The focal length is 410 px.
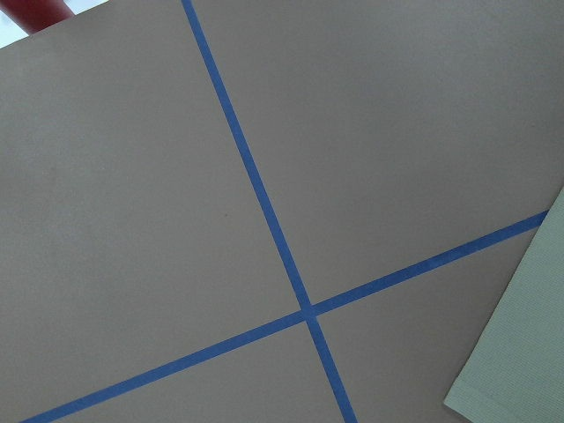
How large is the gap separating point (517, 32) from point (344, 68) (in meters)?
0.172

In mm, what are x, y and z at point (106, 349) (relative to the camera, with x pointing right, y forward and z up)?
(-163, 378, -125)

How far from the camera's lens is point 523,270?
351 mm

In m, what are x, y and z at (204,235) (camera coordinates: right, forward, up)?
(-0.074, 0.390, -0.021)

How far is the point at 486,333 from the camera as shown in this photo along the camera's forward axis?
0.344 m

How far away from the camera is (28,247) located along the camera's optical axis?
408 millimetres

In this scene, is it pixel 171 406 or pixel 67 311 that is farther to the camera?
pixel 67 311

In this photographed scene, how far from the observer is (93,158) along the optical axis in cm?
42.1

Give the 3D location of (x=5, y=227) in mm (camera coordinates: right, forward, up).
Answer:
(-282, 416, -14)

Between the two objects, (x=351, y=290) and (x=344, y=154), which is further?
(x=344, y=154)

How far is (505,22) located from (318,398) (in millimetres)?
398

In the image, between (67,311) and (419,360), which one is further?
(67,311)

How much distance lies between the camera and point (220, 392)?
359 mm

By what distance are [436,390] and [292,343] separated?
0.126 meters

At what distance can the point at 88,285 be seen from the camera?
39.2 cm

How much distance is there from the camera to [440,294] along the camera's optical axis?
1.167ft

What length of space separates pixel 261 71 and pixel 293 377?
0.973 ft

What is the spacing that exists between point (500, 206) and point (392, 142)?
0.111 meters

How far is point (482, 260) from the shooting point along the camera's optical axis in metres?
0.358

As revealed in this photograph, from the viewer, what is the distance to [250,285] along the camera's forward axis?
375mm

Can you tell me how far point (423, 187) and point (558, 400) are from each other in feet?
0.671
